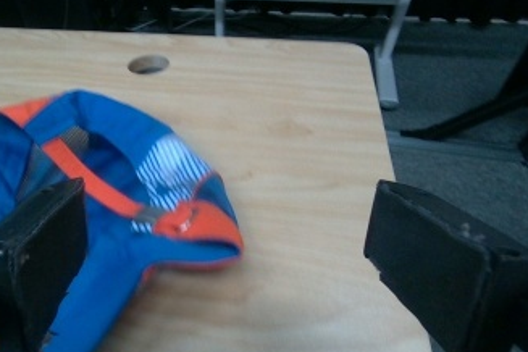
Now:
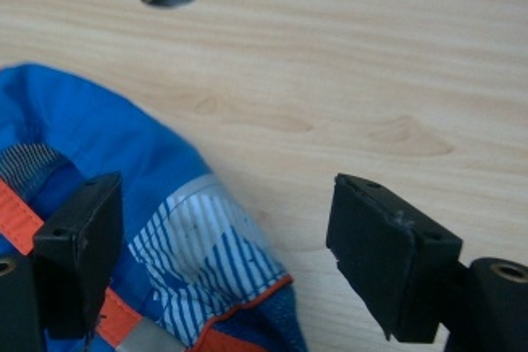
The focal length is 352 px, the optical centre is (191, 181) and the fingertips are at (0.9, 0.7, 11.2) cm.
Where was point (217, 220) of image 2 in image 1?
[181, 149]
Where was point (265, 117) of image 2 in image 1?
[210, 124]
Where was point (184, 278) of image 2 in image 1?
[166, 182]
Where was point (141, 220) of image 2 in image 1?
[142, 157]
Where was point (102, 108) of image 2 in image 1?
[119, 109]
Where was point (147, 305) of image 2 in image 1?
[147, 203]
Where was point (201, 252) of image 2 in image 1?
[175, 164]
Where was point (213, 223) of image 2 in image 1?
[179, 150]
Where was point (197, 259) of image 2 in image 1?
[173, 168]
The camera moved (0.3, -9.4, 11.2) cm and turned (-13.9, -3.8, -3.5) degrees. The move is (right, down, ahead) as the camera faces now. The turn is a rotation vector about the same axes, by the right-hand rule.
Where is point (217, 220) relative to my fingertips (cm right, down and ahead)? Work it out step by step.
In image 1: (181, 149)
Lens distortion: small
Without the rotation = (181, 149) rotated by (13.9, 3.8, 3.5) degrees = (209, 59)
Parallax in y = 59 - 220 = -161 px
Pixels from centre = 59 - 181 = -122 px
Depth = (focal length * move down - pixels from centre * move ahead) / parallax = (352 * (-9.4) - (-122) * 11.2) / (-161) = (-3308.8 - (-1366.4)) / (-161) = -1942.4 / (-161) = 12.1 cm
Right of the camera = (x - centre x) * depth / focal length = (217 - 191) * 12.1 / 352 = 0.9 cm
Down from the camera = (y - centre y) * depth / focal length = (220 - 181) * 12.1 / 352 = 1.3 cm
From the fingertips = (right, down, depth) - fingertips = (0.9, 1.3, 12.1) - (0.9, 0.7, 11.2) = (0.0, 0.6, 0.9) cm
If I closed now, would that point be between the fingertips? maybe
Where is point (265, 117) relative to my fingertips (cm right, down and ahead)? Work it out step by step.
In image 1: (210, 124)
Lens distortion: small
Without the rotation = (210, 124) rotated by (13.9, 3.8, 3.5) degrees = (242, 32)
Parallax in y = 32 - 117 = -85 px
Pixels from centre = 32 - 181 = -149 px
Depth = (focal length * move down - pixels from centre * move ahead) / parallax = (352 * (-9.4) - (-149) * 11.2) / (-85) = (-3308.8 - (-1668.8)) / (-85) = -1640 / (-85) = 19.3 cm
Right of the camera = (x - centre x) * depth / focal length = (265 - 191) * 19.3 / 352 = 4.1 cm
Down from the camera = (y - centre y) * depth / focal length = (117 - 181) * 19.3 / 352 = -3.5 cm
From the fingertips = (right, down, depth) - fingertips = (4.1, -3.5, 19.3) - (0.9, 0.7, 11.2) = (3.2, -4.2, 8.1) cm
If I closed now, would that point be between the fingertips? no
